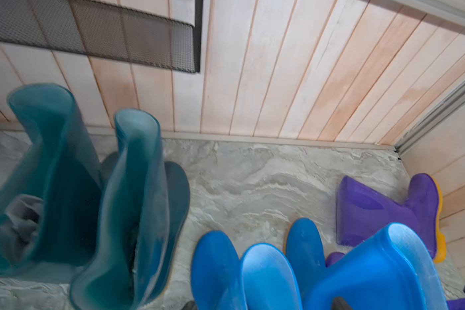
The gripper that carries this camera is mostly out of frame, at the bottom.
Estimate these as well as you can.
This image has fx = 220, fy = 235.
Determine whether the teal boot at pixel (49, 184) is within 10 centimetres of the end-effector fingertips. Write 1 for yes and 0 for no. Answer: 0
